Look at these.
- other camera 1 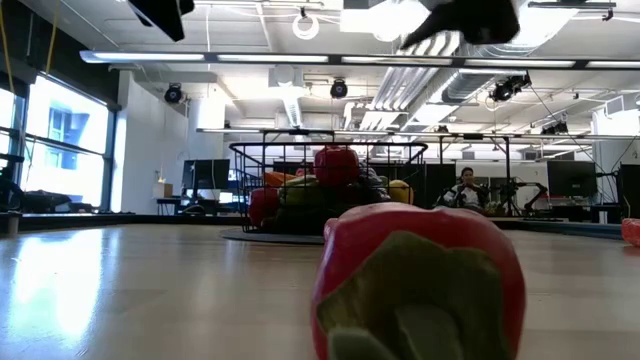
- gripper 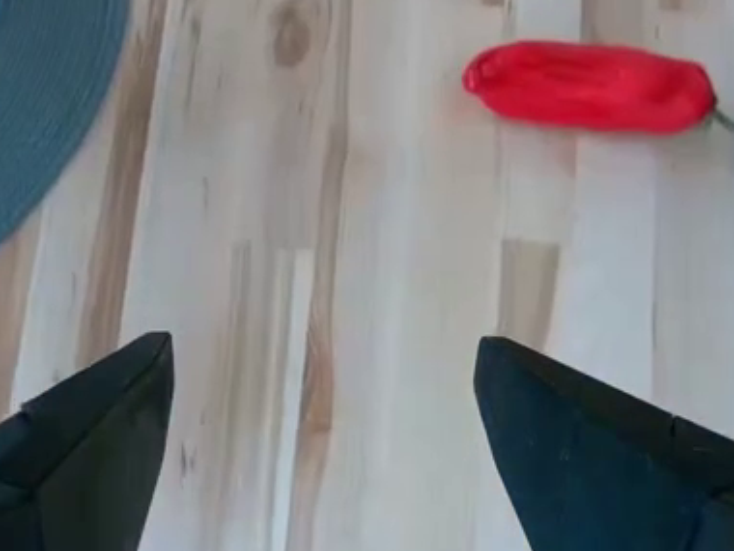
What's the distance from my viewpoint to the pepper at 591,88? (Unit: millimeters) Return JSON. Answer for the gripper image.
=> {"value_mm": 297}
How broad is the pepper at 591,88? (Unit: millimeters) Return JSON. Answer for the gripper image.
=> {"value_mm": 40}
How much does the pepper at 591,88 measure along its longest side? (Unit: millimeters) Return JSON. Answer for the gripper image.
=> {"value_mm": 122}
